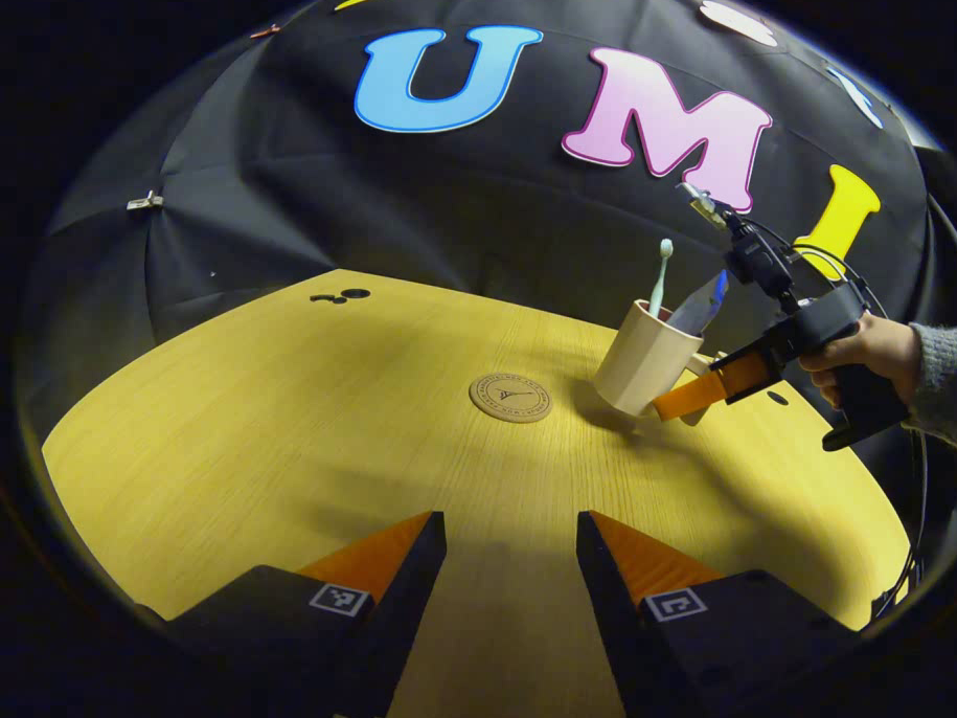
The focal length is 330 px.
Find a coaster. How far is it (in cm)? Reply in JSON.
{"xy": [509, 397], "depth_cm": 35.4}
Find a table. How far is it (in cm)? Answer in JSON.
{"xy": [351, 426], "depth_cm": 26.0}
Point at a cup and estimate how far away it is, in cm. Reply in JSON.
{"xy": [640, 359], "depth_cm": 29.0}
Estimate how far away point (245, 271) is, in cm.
50.2
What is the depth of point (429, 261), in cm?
60.7
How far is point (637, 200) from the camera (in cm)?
47.6
